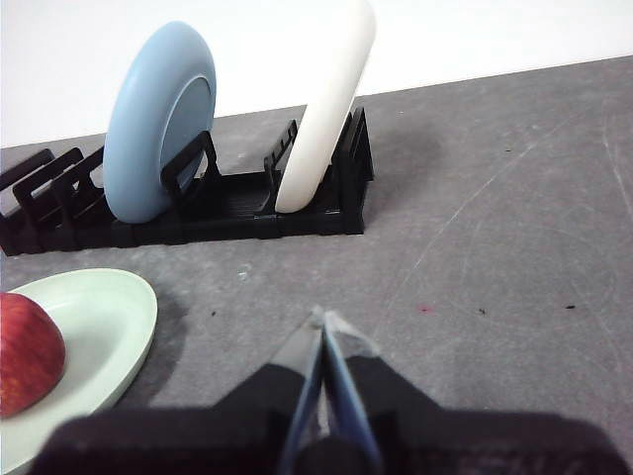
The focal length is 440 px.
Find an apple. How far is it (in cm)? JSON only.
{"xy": [32, 341], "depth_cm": 27.7}
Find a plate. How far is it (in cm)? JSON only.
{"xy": [165, 101], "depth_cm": 36.2}
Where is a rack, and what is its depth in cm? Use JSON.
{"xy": [75, 203], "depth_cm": 46.9}
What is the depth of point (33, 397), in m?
0.281
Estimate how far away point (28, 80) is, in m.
0.812
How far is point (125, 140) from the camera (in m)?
0.347
